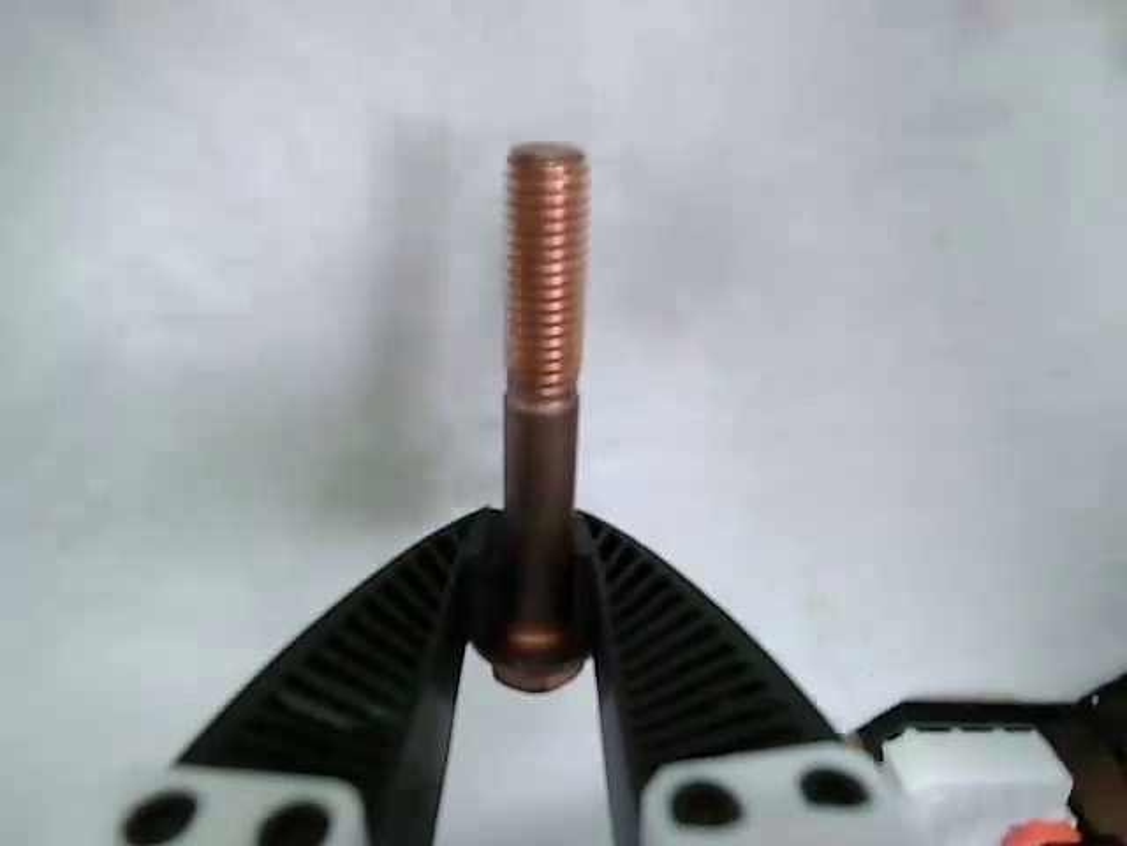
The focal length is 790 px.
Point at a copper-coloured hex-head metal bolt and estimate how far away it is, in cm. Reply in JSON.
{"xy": [546, 171], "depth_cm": 9.5}
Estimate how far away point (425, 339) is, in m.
0.128
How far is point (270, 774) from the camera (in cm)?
7.9
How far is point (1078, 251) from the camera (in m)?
0.135
